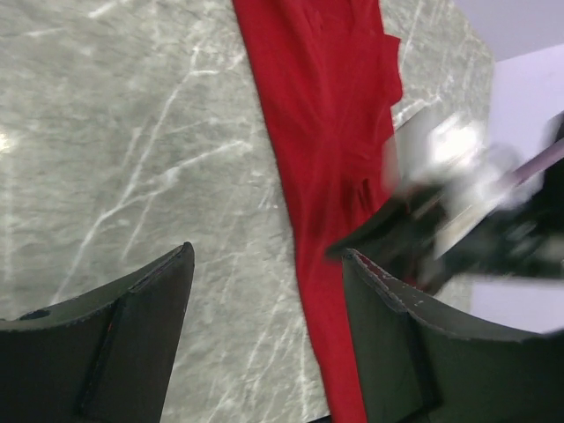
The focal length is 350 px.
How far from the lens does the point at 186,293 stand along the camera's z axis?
142 millimetres

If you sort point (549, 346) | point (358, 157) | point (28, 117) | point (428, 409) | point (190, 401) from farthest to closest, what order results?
point (358, 157) > point (190, 401) > point (28, 117) > point (428, 409) > point (549, 346)

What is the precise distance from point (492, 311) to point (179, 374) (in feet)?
2.29

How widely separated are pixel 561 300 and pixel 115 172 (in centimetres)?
79.7

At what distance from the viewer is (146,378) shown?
0.330 feet

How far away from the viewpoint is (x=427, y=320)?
7.5 cm

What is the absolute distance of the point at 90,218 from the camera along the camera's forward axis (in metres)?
0.26

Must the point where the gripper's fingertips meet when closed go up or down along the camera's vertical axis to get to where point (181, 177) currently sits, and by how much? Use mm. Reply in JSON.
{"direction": "up", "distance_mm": 50}

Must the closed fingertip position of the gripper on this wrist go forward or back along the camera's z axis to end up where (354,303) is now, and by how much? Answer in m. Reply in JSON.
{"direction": "back", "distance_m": 0.023}

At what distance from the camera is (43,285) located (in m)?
0.24

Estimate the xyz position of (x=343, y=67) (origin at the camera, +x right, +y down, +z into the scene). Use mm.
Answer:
(77, -181, 424)

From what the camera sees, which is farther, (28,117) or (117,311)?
(28,117)

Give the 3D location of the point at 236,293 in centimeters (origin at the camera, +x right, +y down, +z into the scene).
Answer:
(-4.4, 8.0, 34.7)

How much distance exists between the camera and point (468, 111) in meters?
0.70

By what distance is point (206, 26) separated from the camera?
1.029 feet

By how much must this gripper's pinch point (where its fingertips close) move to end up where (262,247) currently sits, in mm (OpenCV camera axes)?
(-14, 18, 217)

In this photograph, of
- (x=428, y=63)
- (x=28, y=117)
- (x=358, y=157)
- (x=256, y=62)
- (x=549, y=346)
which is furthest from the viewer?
(x=428, y=63)

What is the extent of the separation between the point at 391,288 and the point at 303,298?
316mm

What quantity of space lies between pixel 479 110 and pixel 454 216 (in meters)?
0.68

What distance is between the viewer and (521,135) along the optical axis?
0.75m

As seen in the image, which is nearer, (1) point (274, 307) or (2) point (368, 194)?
(1) point (274, 307)

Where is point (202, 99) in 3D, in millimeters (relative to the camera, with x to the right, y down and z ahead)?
(-72, -105, 315)

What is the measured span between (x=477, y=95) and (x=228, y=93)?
633mm

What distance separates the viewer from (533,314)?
684 millimetres

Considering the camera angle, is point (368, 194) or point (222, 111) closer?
point (222, 111)

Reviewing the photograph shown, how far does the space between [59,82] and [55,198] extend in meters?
0.08

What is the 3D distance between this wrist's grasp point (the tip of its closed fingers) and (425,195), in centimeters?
9.3
